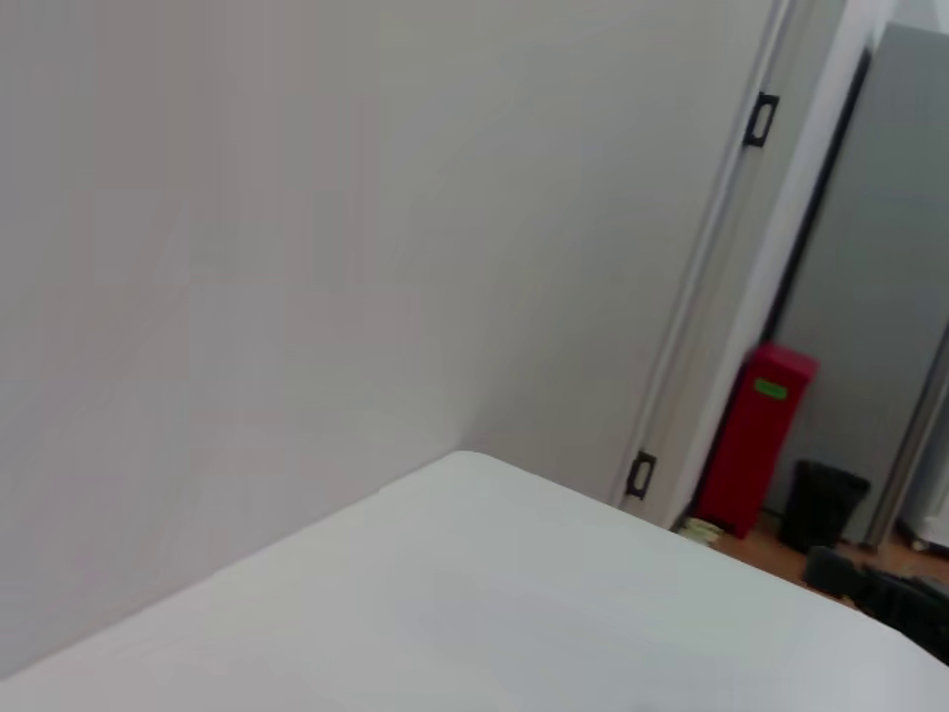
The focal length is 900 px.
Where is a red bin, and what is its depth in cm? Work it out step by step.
Pixel: (776, 377)
Opposite edges: (718, 523), (788, 349)
Size in the image = sqrt((788 - 718)**2 + (523 - 349)**2) = 188 px
Actual size ~ 55.6 cm
Depth = focal length * actual size / size in the image = 900 * 55.6 / 188 = 266.2 cm
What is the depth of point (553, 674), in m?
0.488
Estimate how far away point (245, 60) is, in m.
0.376
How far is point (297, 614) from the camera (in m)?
0.481
